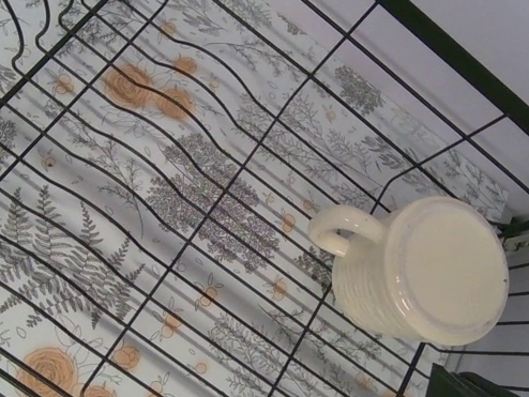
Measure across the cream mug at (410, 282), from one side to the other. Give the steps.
Actual span ≈ 8.7 cm
Edge pixels: (404, 208), (416, 339)
Span in pixels = √((416 - 404)² + (339 - 208)²) = 132 px
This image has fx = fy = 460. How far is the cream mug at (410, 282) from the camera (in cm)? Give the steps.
Depth = focal length × actual span / span in pixels = 460 × 8.7 / 132 = 30.3 cm
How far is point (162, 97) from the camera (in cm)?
39.3
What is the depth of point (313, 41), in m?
0.452
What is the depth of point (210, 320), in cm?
36.6
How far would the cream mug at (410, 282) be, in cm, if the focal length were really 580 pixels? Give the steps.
Depth = focal length × actual span / span in pixels = 580 × 8.7 / 132 = 38.2 cm
